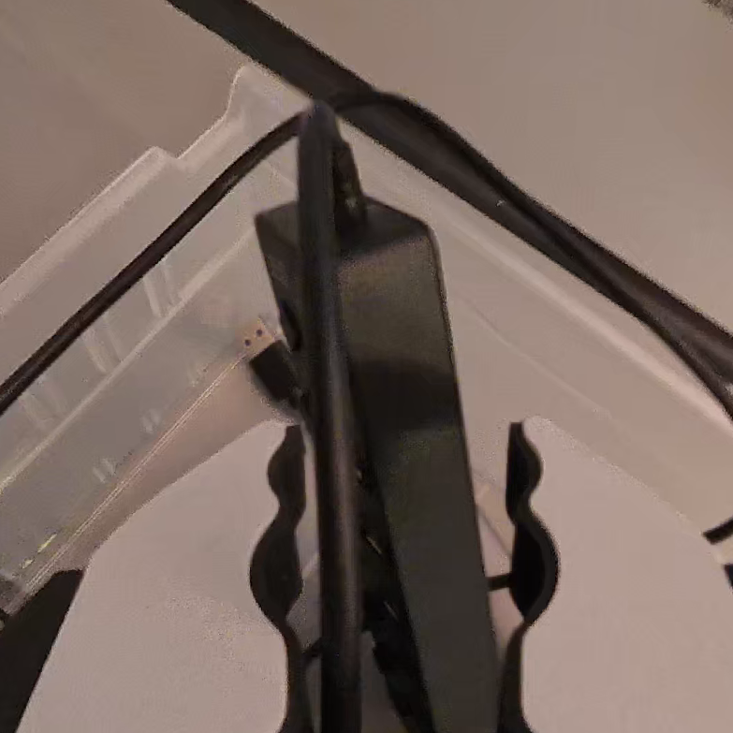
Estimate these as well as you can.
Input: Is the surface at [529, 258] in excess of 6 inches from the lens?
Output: Yes.
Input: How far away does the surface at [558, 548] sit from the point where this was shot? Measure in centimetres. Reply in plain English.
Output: The distance from the camera to the surface at [558, 548] is 9 centimetres.
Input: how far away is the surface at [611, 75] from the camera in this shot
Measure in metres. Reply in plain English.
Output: The camera sees the surface at [611, 75] at a depth of 0.37 metres.
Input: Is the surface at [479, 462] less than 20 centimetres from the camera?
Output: No.
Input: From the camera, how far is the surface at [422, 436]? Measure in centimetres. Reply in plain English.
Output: The camera is separated from the surface at [422, 436] by 14 centimetres.
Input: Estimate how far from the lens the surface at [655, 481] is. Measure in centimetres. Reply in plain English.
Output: The camera is separated from the surface at [655, 481] by 23 centimetres.
